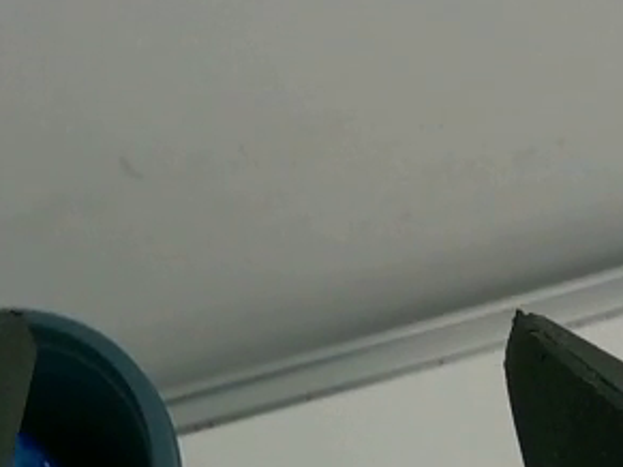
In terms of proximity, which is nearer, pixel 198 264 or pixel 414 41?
pixel 414 41

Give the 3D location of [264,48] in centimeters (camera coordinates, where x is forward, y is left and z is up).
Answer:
(53.9, 3.1, 11.9)

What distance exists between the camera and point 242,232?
637 millimetres

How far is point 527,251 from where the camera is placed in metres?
0.722

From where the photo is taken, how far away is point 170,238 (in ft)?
2.054

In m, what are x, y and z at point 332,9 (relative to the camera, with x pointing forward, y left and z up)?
(0.531, -0.013, 0.142)

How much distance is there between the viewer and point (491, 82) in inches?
23.44

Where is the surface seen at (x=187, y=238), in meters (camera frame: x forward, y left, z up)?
(0.630, 0.094, -0.004)

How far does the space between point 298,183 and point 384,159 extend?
0.066 metres

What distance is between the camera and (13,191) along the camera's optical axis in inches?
22.36

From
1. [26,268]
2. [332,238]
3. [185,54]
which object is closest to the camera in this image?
[185,54]

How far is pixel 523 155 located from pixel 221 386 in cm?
31.4

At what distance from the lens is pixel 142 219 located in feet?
1.996

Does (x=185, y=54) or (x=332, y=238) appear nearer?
(x=185, y=54)

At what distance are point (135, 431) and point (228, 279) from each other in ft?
0.838

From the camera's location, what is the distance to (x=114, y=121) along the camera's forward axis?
0.550m

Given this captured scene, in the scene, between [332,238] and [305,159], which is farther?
[332,238]

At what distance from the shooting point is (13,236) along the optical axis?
59.3 centimetres

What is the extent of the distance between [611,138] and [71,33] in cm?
41.2

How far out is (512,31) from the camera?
57.2 cm

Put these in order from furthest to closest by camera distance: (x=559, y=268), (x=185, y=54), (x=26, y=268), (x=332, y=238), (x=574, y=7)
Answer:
(x=559, y=268)
(x=332, y=238)
(x=26, y=268)
(x=574, y=7)
(x=185, y=54)

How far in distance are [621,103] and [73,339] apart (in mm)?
441

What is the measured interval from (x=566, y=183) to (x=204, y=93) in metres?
0.308
